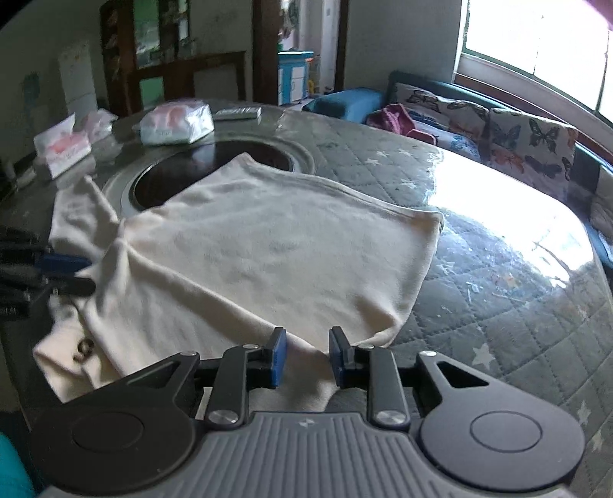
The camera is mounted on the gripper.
the surface at (x=173, y=189) / the surface at (x=347, y=151) distance: 27.2 centimeters
closer: the surface at (x=122, y=79) or the surface at (x=338, y=312): the surface at (x=338, y=312)
range offset the surface at (x=518, y=133) behind the surface at (x=347, y=151): 75.2 centimeters
sensor-to-surface at (x=173, y=189) distance: 33.9 centimeters
depth to the surface at (x=520, y=377): 16.4 centimeters
point-to-point distance the surface at (x=122, y=79)–the surface at (x=520, y=377): 462.9 centimeters
est. distance the surface at (x=495, y=80) to the surface at (x=338, y=312): 257.4 centimeters
